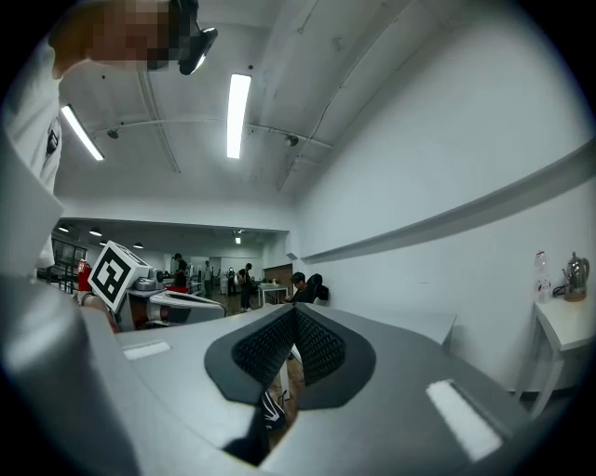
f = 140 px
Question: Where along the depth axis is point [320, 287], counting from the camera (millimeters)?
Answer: 2140

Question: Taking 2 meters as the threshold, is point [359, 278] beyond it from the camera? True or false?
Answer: false

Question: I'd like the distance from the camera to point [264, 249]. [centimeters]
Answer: 610.4

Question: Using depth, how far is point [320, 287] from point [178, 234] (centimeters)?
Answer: 626.9

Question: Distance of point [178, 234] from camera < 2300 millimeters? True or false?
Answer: false

